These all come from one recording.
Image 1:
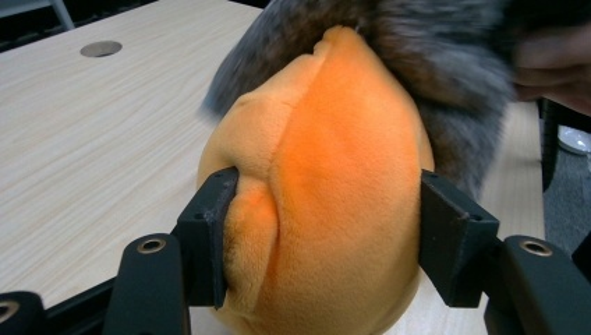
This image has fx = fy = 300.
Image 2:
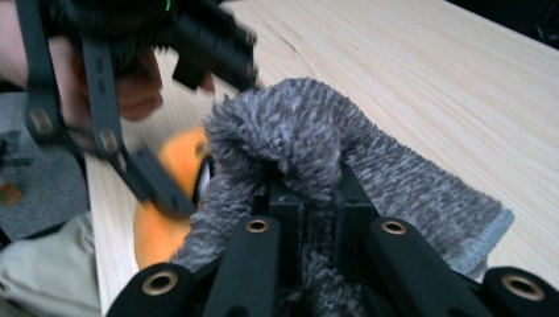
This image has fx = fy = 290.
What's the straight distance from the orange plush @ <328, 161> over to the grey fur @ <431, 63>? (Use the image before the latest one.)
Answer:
About 6.4 centimeters.
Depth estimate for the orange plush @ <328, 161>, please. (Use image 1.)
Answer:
About 7.9 centimeters.
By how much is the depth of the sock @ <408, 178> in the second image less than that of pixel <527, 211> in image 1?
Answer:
13.3 centimeters.
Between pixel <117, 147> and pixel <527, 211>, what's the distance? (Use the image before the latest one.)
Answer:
About 34.9 centimeters.
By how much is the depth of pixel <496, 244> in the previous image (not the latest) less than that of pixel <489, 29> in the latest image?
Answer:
37.1 centimeters.
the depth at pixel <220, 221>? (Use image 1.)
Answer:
About 7.6 centimeters.
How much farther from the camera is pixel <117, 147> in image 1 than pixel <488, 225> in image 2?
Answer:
17.2 centimeters.
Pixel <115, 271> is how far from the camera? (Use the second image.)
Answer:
About 18.9 centimeters.
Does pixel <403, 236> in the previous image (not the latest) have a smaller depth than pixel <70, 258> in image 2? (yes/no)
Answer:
Yes.
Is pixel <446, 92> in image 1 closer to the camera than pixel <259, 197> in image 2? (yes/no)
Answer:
No.
